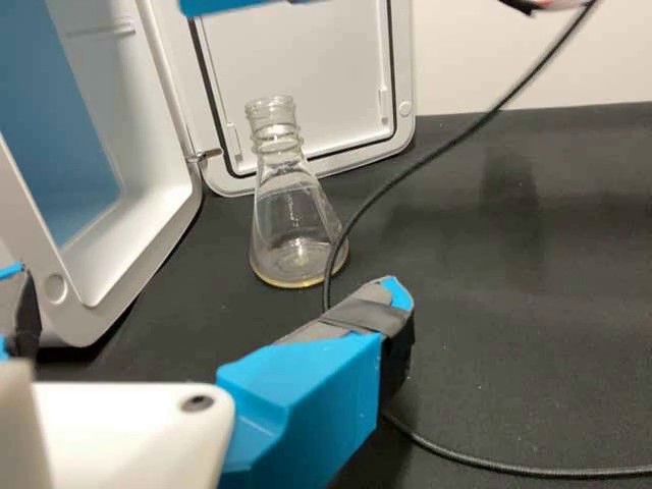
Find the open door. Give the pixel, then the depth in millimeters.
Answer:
(306, 82), 485 millimeters

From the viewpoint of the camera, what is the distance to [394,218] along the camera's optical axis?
1.371 ft

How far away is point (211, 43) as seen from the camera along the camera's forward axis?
0.436m

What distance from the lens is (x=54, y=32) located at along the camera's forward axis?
0.400m

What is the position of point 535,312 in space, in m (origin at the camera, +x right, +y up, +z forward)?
(0.132, -0.041, 0.286)

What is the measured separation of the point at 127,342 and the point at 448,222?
0.271m

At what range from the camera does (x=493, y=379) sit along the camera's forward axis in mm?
246

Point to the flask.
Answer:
(290, 219)

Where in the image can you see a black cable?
(449, 146)

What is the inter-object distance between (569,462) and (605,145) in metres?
0.395

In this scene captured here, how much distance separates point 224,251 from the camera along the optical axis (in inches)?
16.15

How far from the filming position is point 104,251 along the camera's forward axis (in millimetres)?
382

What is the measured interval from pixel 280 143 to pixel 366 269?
4.55 inches

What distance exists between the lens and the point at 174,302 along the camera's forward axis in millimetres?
352

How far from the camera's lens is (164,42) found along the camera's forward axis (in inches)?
16.54

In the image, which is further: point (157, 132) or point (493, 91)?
point (493, 91)

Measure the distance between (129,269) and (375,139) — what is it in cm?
31.1

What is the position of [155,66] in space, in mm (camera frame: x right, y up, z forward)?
(-154, 165, 423)

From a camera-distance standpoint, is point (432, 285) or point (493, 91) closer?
point (432, 285)

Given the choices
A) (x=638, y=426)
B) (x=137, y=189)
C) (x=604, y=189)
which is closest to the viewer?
(x=638, y=426)
